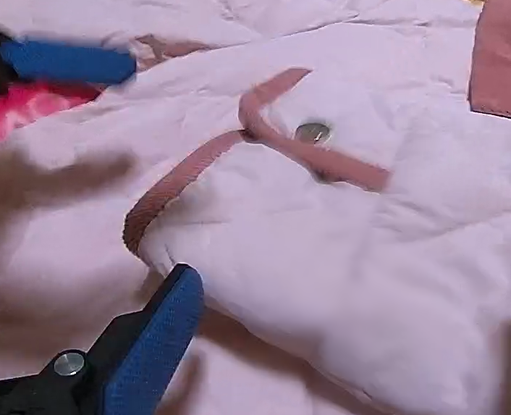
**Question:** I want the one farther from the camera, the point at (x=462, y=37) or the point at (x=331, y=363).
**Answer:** Looks like the point at (x=462, y=37).

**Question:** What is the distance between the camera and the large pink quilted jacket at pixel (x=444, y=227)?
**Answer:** Maybe 14.6 centimeters.

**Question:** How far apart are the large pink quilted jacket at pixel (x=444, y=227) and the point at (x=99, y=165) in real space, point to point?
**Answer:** Just about 17.4 centimeters.

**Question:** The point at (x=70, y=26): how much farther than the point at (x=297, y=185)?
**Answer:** By about 14.8 centimeters.

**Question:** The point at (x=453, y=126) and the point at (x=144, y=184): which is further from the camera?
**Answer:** My answer is the point at (x=144, y=184).

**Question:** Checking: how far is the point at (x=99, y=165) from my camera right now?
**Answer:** 22.9 centimeters.

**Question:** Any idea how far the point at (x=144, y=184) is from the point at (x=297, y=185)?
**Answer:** It's about 9.0 centimeters.

